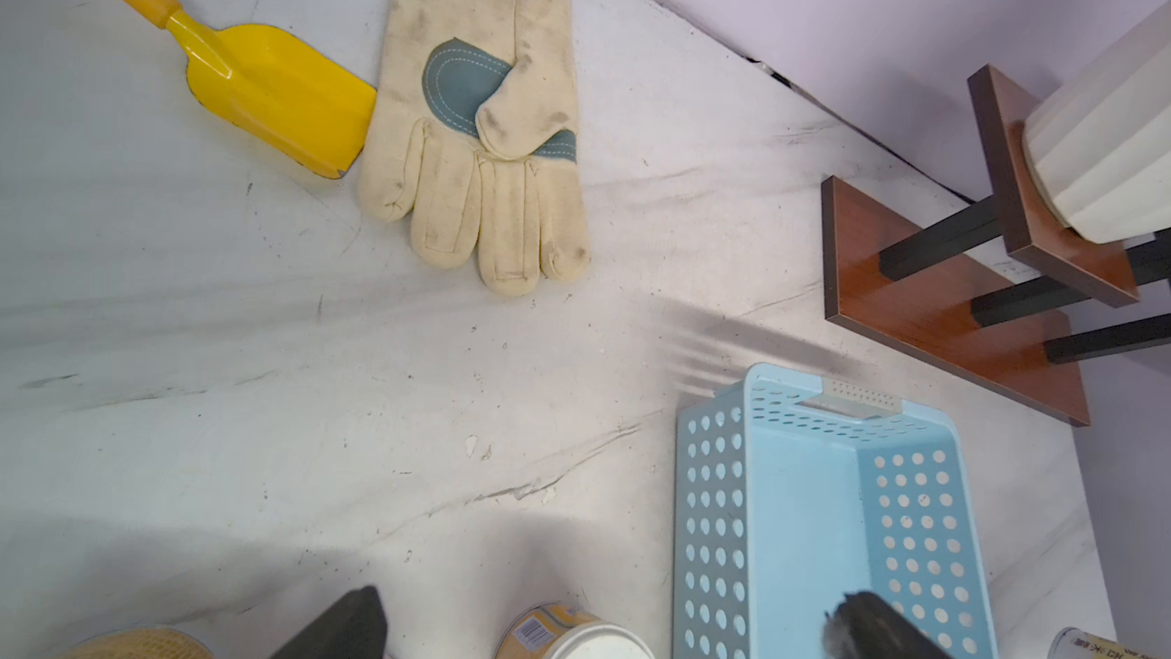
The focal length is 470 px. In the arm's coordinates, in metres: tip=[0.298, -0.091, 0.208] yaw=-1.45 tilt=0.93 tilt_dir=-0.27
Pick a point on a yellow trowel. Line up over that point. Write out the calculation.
Yellow trowel: at (275, 89)
Spot straight below the gripper: (455, 571)
Error right in the picture ~ -0.129 m
Error up in the picture ~ 0.237 m
Picture right, in the arm's axes = (cos(yaw), sin(yaw)) = (cos(-1.45), sin(-1.45)) = (0.121, -0.993)
Picture up, in the arm's axes = (-sin(yaw), cos(yaw)) = (0.993, 0.121)
Move = error right * picture right + error up * picture up = -0.129 * (0.121, -0.993) + 0.237 * (0.993, 0.121) = (0.220, 0.157) m
New position = tip + move = (0.298, -0.091) + (0.220, 0.157) = (0.518, 0.066) m
Distance to move = sqrt(0.220**2 + 0.157**2) = 0.270 m
Already lined up (within 0.02 m)? 0.270 >= 0.02, so no
